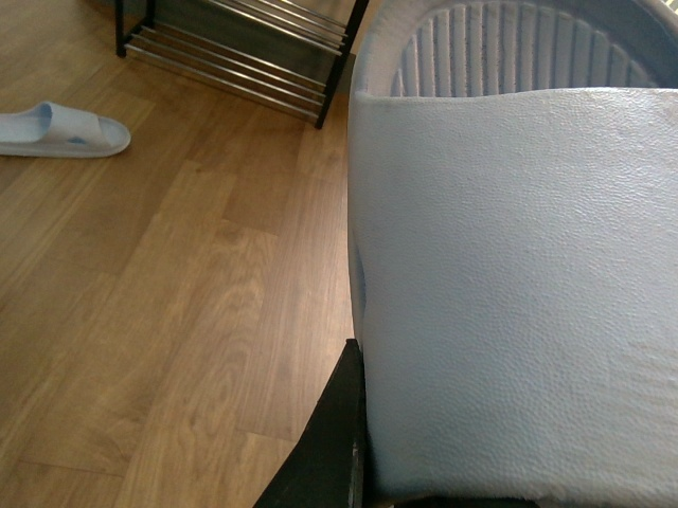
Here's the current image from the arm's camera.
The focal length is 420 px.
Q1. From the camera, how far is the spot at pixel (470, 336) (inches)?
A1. 2.5 inches

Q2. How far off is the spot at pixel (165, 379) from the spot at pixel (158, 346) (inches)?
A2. 1.9 inches

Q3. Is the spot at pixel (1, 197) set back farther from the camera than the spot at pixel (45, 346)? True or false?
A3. true

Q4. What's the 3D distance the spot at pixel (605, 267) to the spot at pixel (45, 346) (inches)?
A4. 23.8 inches

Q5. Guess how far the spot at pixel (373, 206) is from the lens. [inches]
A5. 3.0 inches

